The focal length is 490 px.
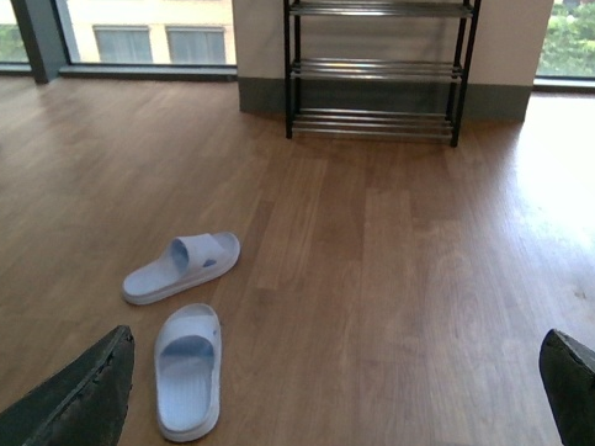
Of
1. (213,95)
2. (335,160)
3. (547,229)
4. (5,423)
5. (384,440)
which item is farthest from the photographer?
(213,95)

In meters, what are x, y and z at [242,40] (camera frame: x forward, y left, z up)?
(1.551, 0.174, 0.576)

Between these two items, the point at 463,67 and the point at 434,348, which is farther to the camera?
the point at 463,67

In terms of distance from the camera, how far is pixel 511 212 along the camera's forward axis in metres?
1.099

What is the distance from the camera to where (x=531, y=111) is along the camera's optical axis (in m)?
1.633

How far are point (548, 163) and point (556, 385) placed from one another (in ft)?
4.550

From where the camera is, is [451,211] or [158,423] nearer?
[158,423]

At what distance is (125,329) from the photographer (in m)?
0.097

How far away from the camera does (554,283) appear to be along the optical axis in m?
0.883

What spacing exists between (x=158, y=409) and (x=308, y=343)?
0.794 feet

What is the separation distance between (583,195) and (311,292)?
74.6cm

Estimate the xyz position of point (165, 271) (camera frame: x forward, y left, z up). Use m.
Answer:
(0.873, 0.235, -0.087)

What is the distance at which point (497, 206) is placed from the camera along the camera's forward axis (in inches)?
44.11

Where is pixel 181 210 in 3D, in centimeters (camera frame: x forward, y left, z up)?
(111.1, 26.2, 2.9)

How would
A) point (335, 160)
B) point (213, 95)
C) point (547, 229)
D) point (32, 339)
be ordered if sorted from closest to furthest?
point (32, 339), point (547, 229), point (335, 160), point (213, 95)

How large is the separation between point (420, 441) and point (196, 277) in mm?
461

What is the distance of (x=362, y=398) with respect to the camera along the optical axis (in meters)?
0.678

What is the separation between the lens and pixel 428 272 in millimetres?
911

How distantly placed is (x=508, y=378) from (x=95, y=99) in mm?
1635

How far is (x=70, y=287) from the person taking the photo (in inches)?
34.62

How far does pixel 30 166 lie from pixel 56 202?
24.0 centimetres

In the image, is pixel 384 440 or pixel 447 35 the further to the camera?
pixel 447 35

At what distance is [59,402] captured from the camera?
0.074m
